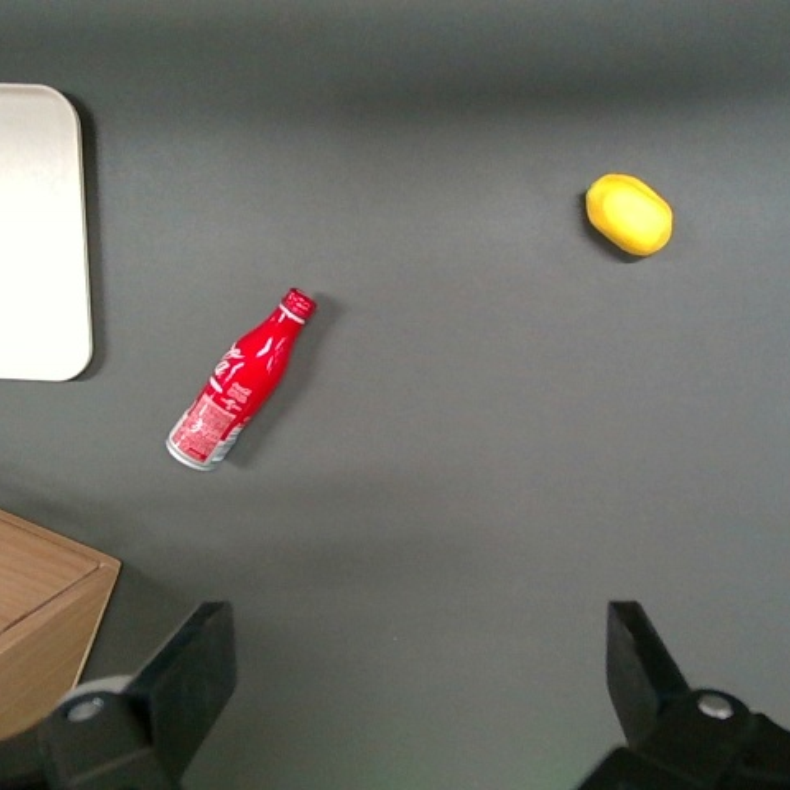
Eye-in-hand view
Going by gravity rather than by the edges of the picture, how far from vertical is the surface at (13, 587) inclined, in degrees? Around 2°.
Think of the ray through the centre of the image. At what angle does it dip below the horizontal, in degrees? Around 79°.
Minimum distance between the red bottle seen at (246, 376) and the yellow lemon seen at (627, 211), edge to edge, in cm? Around 25.0 centimetres.
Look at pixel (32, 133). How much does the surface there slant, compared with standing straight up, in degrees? Around 90°.
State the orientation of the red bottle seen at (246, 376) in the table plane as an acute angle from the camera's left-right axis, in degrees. Around 53°.
